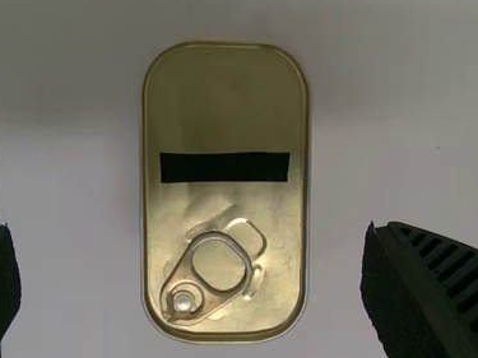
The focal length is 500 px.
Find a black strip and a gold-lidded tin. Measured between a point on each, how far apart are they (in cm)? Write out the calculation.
Black strip: pixel (221, 166), depth ≈ 16.9 cm
Gold-lidded tin: pixel (227, 121), depth ≈ 16.7 cm
Gap in the image plane ≈ 1.5 cm
Depth gap = 16.9 − 16.7 = 0.2 cm
Straight-line distance = √(gap in the image plane² + depth gap²) = √(1.5² + 0.2²) = 1.5 cm
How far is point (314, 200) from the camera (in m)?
0.22
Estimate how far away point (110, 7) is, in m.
0.21
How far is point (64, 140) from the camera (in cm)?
20.9
